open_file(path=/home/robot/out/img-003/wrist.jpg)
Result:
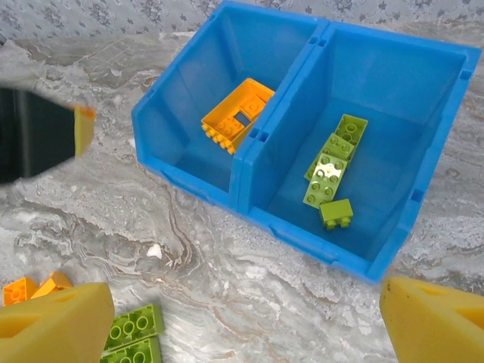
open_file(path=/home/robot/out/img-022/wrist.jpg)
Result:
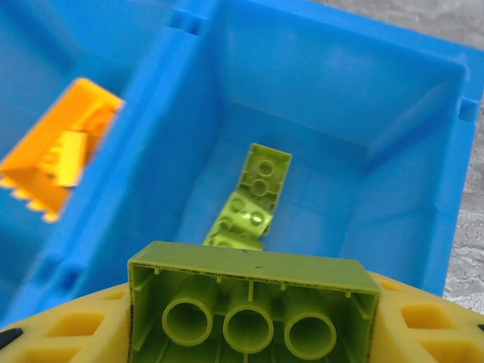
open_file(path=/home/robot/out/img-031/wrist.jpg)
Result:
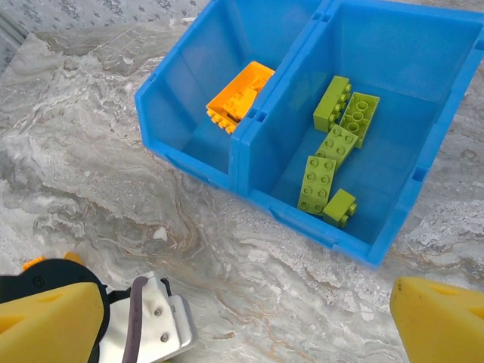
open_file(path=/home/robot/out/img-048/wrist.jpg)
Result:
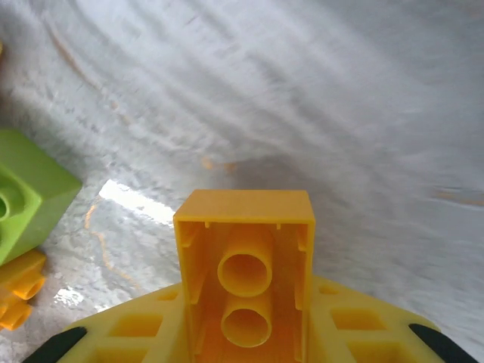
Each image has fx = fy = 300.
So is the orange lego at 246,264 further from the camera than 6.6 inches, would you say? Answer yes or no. No.
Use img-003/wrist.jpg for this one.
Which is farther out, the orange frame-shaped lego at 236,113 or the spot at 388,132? Comparing the orange frame-shaped lego at 236,113 with the spot at 388,132, the object at greater depth is the orange frame-shaped lego at 236,113.
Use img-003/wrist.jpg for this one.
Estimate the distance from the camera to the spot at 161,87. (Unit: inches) The estimated depth of the spot at 161,87 from the camera is 13.7 inches.
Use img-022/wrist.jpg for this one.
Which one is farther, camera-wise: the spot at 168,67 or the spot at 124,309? Of the pair the spot at 168,67 and the spot at 124,309, the one farther out is the spot at 168,67.
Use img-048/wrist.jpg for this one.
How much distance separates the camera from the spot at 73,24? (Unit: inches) The camera is separated from the spot at 73,24 by 3.7 inches.
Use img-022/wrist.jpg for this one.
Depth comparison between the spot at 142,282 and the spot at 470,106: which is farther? Measured from the camera, the farther of the spot at 142,282 and the spot at 470,106 is the spot at 470,106.
